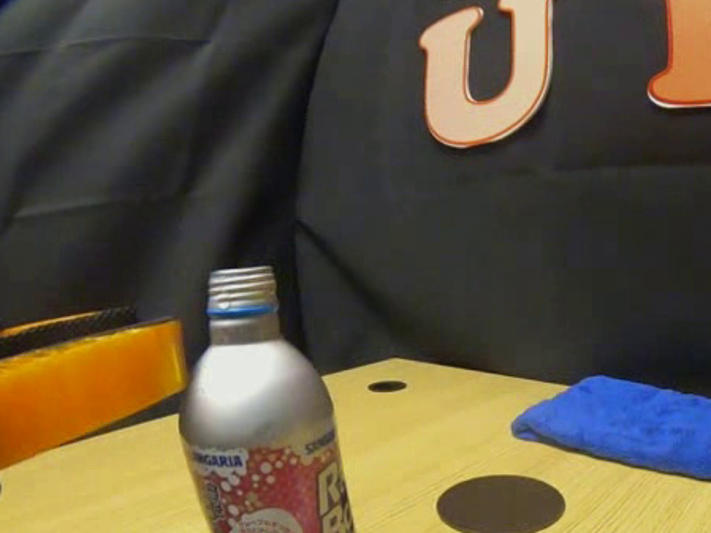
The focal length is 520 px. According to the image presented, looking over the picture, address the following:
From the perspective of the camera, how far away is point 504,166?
2.112 feet

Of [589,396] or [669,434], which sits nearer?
[669,434]

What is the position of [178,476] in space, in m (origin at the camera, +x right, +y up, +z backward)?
(-0.199, -0.213, -0.455)

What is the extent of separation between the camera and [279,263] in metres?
1.050

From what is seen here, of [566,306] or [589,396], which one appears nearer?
[589,396]

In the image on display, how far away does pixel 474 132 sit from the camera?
27.21 inches

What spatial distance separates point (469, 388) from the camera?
2.005ft

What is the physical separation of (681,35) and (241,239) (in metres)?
0.828

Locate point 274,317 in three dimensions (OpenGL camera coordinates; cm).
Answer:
(-3.1, -2.0, -19.0)

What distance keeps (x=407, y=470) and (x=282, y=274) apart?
2.359 ft

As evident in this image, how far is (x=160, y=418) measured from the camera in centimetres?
69.6

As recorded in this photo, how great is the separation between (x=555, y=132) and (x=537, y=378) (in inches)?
14.33

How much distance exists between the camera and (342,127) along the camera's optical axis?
3.181 feet

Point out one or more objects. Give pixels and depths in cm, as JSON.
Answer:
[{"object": "blue folded cloth", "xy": [710, 440], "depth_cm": 31.4}, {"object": "dark round coaster", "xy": [501, 505], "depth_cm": 29.8}, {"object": "bottle", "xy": [273, 492], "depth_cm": 16.5}]

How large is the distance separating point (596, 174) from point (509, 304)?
0.736ft

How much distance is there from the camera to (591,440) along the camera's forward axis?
365 millimetres

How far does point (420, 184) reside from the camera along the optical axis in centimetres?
78.0

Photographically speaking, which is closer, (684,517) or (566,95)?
(684,517)
